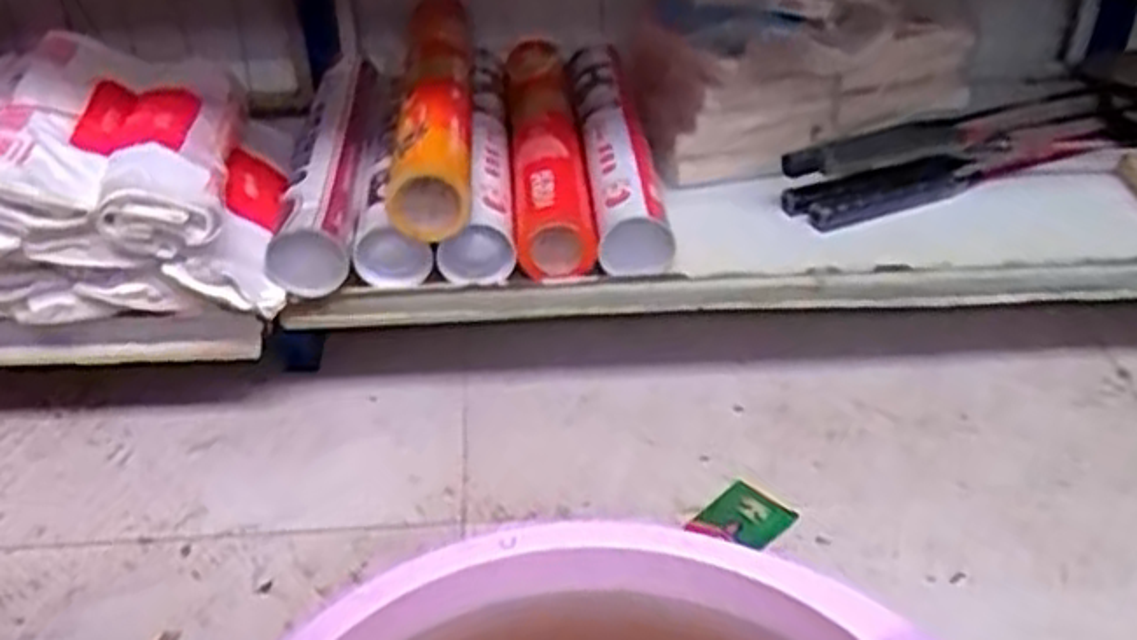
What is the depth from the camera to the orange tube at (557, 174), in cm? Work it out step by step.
Opposite edges: (542, 40), (559, 280)
Real size across the view ~ 22.5 cm
Size in the image = sqrt((559 - 542)**2 + (280 - 40)**2) = 241 px
Focal length ~ 1080 px
Distance from the camera = focal length * real size / size in the image = 1080 * 22.5 / 241 = 100.8 cm
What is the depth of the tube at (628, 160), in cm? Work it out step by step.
Opposite edges: (604, 44), (641, 275)
Real size across the view ~ 21.8 cm
Size in the image = sqrt((641 - 604)**2 + (275 - 44)**2) = 234 px
Distance from the camera = focal length * real size / size in the image = 1080 * 21.8 / 234 = 100.6 cm
